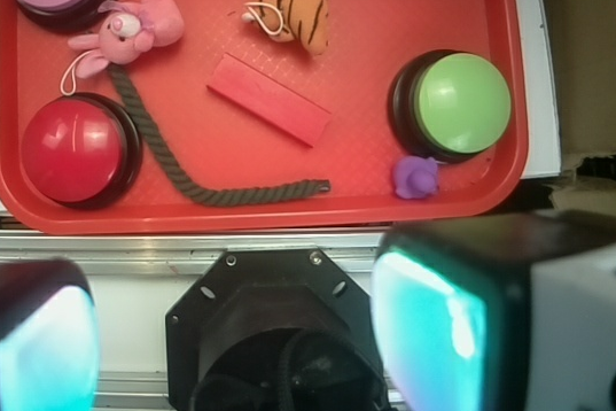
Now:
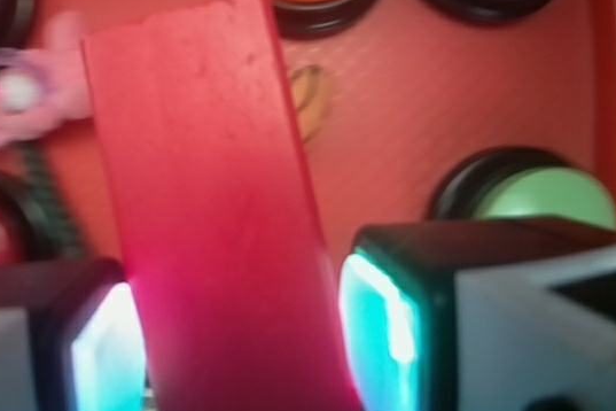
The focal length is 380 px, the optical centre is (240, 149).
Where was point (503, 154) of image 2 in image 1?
[431, 56]
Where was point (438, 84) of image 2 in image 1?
[388, 17]
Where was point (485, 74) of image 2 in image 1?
[416, 10]
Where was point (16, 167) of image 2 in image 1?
[110, 87]
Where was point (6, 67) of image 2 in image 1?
[113, 12]
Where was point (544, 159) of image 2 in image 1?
[456, 56]
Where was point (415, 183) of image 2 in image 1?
[379, 79]
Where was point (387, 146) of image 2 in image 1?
[360, 57]
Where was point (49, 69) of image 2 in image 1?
[143, 13]
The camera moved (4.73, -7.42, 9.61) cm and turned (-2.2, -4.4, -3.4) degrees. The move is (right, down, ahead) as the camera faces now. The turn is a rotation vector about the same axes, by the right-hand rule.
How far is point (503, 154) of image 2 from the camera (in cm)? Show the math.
Same point in image 1: (431, 56)
Lens distortion: too large to triangulate
Estimated depth: about 17.2 cm
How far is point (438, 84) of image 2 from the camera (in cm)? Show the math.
Same point in image 1: (388, 17)
Lens distortion: small
Without the rotation = (388, 17) rotated by (2.2, 4.4, 3.4) degrees = (434, 6)
Disparity in y = 6 - 84 = -78 px
Pixels from centre = 6 - 149 = -143 px
Depth = (focal length * move down - pixels from centre * move ahead) / disparity = (380 * (-7.42) - (-143) * 9.61) / (-78) = (-2819.6 - (-1374.23)) / (-78) = -1445.37 / (-78) = 18.5 cm
